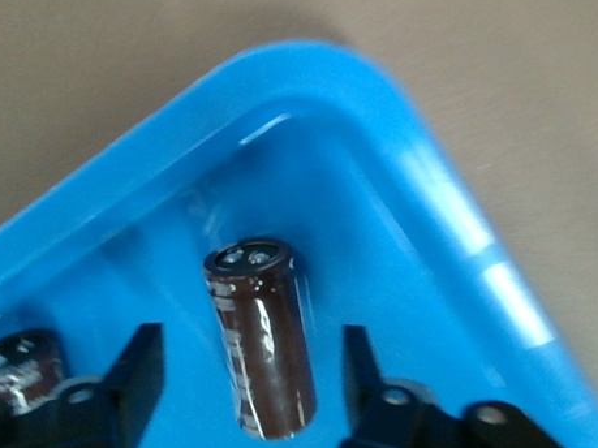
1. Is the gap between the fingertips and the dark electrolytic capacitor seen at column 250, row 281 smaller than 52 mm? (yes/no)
yes
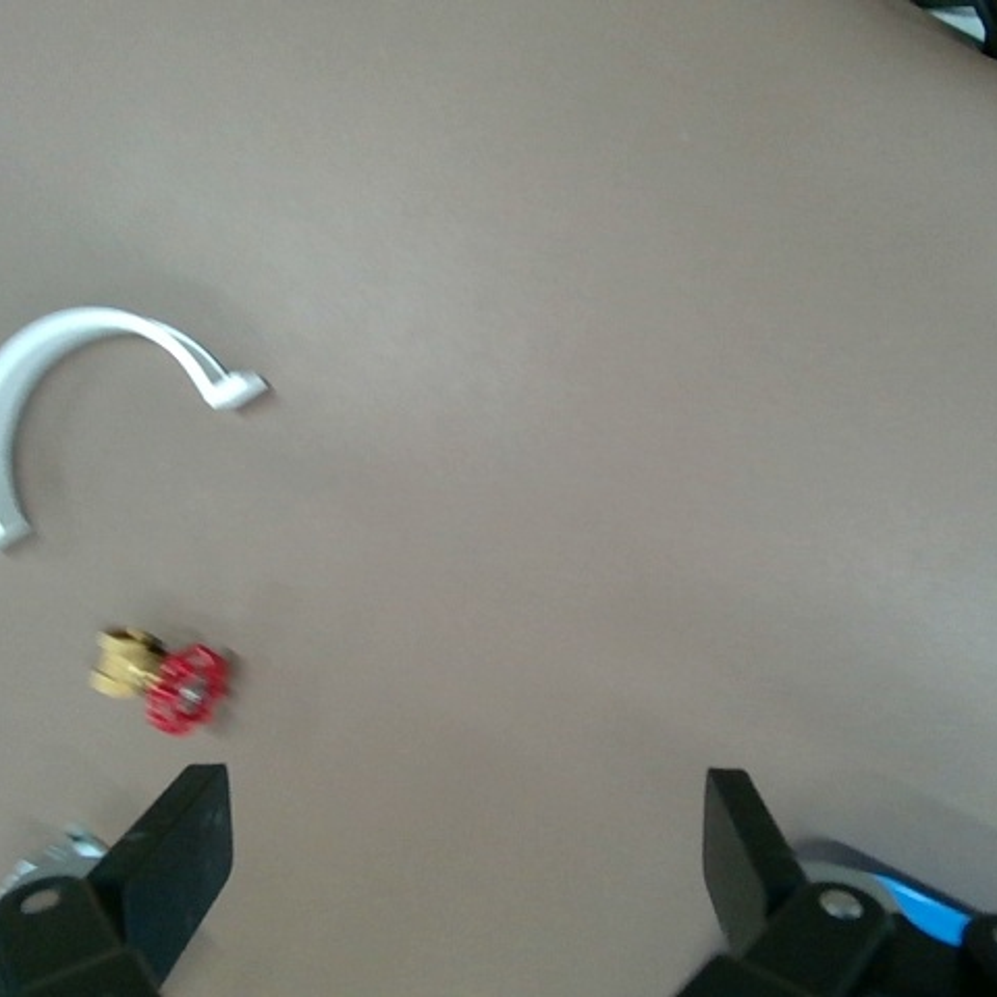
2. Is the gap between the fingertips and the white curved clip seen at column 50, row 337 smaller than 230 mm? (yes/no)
no
